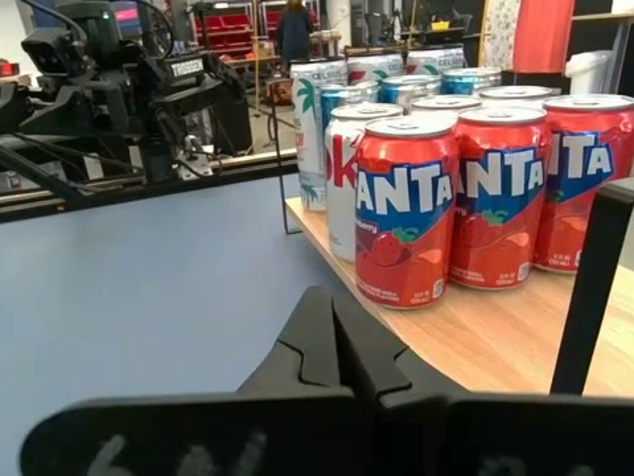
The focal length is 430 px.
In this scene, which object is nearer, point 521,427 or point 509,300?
point 521,427

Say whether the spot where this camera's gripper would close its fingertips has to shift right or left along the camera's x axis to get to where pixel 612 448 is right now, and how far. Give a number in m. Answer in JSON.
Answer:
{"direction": "right", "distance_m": 0.022}

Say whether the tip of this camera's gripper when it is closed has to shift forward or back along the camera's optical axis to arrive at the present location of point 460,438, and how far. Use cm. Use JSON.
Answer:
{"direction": "back", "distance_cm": 6.8}

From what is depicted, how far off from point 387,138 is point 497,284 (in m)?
0.138

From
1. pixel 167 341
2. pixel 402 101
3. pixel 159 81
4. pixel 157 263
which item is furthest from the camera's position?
pixel 159 81

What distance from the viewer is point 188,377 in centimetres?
31.1

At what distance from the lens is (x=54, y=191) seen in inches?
28.98

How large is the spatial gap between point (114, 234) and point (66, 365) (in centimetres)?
31.4

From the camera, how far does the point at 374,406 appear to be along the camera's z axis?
6.5 cm

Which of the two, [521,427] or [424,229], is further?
[424,229]

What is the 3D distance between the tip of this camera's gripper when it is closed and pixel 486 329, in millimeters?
200

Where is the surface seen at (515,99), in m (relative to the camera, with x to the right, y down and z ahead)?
(0.160, -0.112, 0.356)

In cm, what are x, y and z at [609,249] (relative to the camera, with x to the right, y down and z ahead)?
(9.1, 0.4, 13.9)

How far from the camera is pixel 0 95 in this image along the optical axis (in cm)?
50.3

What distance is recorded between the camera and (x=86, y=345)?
355 mm

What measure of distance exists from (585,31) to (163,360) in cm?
479.6

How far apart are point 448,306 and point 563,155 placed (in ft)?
0.440

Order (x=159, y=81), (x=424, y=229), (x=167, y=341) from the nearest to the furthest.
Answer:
(x=424, y=229)
(x=167, y=341)
(x=159, y=81)

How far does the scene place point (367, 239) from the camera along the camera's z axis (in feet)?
0.980

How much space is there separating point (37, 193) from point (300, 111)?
0.588m

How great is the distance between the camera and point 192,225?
0.618 metres

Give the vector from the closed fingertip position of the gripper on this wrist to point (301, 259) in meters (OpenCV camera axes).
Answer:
(-0.021, 0.006, 0.374)

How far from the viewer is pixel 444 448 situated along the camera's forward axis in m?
0.045

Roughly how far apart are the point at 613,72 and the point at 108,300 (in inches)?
188.68

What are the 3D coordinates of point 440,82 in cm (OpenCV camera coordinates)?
(13.1, -16.6, 46.5)

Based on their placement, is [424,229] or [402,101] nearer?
[424,229]

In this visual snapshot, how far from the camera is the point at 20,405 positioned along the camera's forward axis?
0.294 m
